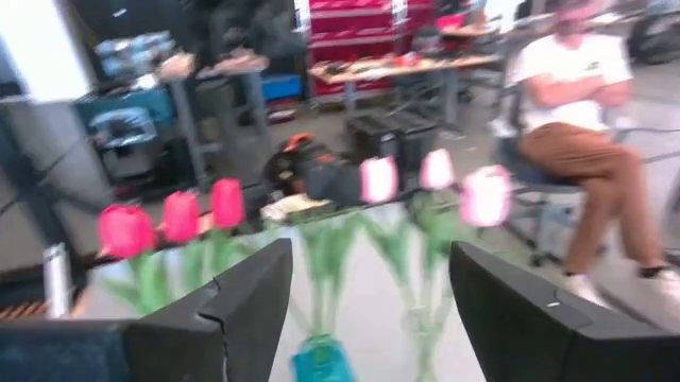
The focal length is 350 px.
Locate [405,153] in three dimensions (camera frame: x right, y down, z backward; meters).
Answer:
(0.454, -0.283, -2.441)

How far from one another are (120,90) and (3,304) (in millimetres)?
2031

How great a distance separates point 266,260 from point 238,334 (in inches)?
0.94

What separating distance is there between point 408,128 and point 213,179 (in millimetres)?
1651

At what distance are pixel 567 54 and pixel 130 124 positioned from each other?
101.35 inches

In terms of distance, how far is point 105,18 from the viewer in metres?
3.633

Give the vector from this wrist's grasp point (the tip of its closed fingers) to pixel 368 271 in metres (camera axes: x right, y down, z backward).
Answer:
(0.042, 0.137, -0.571)

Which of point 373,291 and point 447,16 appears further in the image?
point 447,16

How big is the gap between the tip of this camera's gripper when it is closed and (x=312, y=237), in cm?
27.3

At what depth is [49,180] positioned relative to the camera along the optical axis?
0.599 meters

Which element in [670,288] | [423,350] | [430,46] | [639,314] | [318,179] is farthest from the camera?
[430,46]

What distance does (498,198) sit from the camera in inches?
10.79

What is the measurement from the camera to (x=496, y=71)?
11.465 ft

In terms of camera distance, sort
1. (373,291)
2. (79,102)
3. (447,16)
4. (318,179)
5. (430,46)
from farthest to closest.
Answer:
(447,16) → (430,46) → (79,102) → (373,291) → (318,179)

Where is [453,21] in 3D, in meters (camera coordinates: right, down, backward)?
(1.304, -2.004, -3.974)

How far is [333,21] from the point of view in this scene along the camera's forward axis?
4.019 meters

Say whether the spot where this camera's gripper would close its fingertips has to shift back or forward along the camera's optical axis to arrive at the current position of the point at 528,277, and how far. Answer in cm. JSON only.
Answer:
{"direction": "back", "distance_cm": 3.1}

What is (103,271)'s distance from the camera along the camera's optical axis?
2.314ft

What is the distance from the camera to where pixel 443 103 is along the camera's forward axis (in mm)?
3898

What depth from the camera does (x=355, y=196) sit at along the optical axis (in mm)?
349

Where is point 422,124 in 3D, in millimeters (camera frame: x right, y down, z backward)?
(582, -492, -2464)

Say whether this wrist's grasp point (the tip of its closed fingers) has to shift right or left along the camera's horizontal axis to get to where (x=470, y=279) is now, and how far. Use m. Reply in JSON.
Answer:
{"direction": "right", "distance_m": 0.024}

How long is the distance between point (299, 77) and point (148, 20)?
174.7 centimetres

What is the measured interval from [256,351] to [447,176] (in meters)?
0.382

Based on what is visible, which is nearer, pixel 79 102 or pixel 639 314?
pixel 639 314

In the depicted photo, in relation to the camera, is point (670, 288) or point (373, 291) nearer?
point (373, 291)

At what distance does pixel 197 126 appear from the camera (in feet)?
9.113
